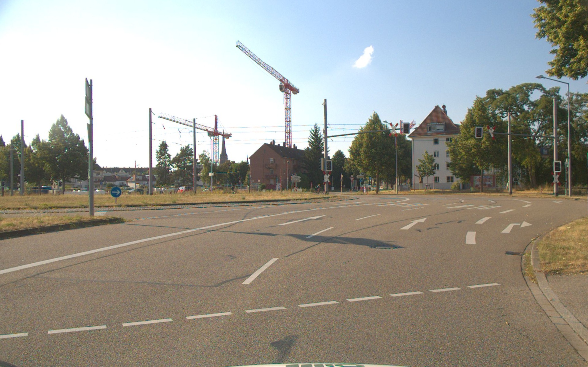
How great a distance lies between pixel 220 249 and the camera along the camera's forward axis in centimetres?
1127

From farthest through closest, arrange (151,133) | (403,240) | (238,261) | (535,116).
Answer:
(535,116)
(151,133)
(403,240)
(238,261)

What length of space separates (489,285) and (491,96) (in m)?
63.7

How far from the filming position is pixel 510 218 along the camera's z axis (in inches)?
757

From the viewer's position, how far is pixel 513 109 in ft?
206

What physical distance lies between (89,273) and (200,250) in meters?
3.26

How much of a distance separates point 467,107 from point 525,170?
20.7m

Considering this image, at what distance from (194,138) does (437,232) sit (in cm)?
4714

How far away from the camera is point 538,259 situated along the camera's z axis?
907 cm

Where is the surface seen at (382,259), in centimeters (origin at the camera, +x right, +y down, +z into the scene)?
(166, 149, 979)

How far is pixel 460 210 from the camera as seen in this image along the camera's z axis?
24.6m

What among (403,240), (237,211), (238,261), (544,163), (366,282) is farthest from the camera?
(544,163)

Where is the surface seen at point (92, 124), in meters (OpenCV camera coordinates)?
(-7.76, -2.02, 18.63)

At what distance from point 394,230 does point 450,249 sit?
14.0 feet

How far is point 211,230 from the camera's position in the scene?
15853mm

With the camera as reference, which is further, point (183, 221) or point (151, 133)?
point (151, 133)

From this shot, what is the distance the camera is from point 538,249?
10258 mm

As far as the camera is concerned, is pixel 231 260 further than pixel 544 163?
No

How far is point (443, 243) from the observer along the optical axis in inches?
479

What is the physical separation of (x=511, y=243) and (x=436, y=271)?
15.2 feet

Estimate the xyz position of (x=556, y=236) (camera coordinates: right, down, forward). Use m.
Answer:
(6.51, 1.34, 12.48)

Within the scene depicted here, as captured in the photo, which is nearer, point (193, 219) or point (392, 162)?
point (193, 219)

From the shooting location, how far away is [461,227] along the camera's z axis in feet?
53.4
